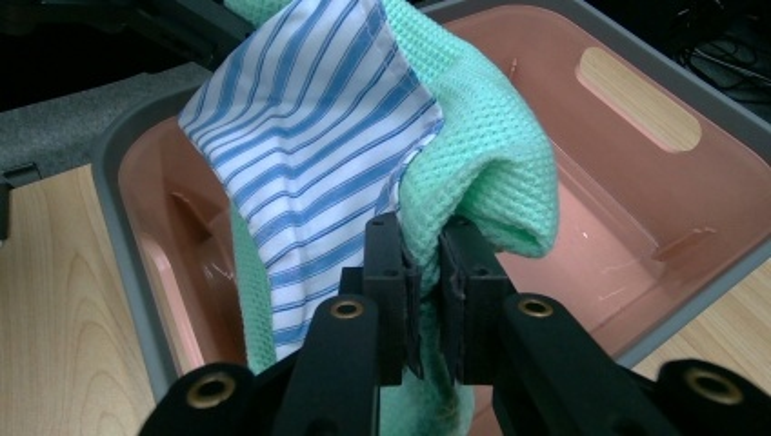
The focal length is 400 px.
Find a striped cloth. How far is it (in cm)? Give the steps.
Location: (310, 122)
Opposite edges: (234, 201), (440, 115)
Size in pixels = √((440 − 234)² + (201 − 115)²) = 223 px
Physical size ≈ 6.2 cm
Distance = focal length × physical size ÷ size in pixels = 400 × 6.2 ÷ 223 = 11.1 cm
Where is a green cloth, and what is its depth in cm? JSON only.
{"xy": [480, 177], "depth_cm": 9.5}
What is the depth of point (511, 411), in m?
0.068
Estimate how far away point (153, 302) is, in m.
0.136
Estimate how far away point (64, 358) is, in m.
0.203
